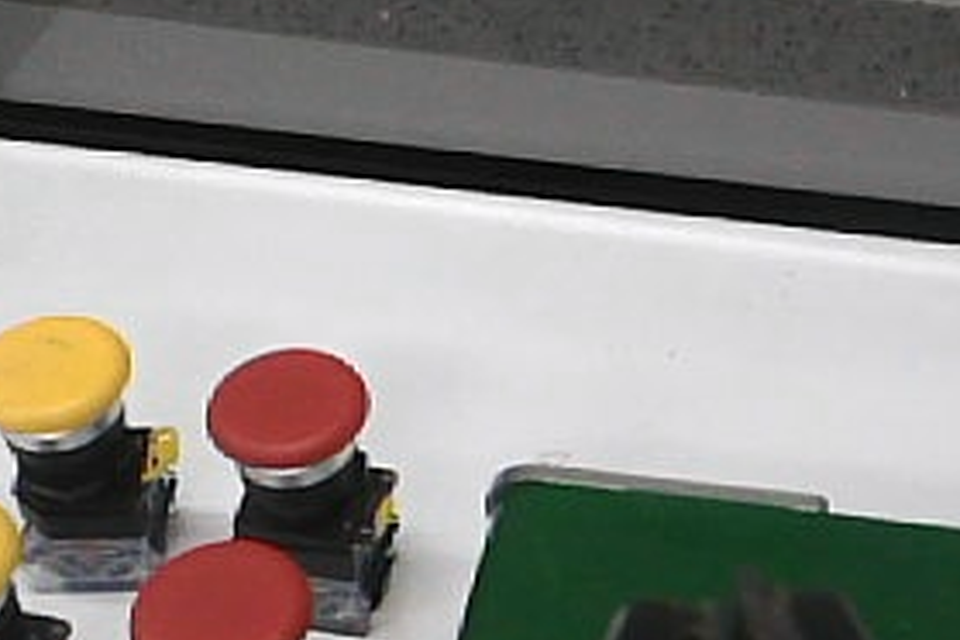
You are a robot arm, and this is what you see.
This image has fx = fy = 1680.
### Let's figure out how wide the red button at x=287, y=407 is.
3.7 centimetres

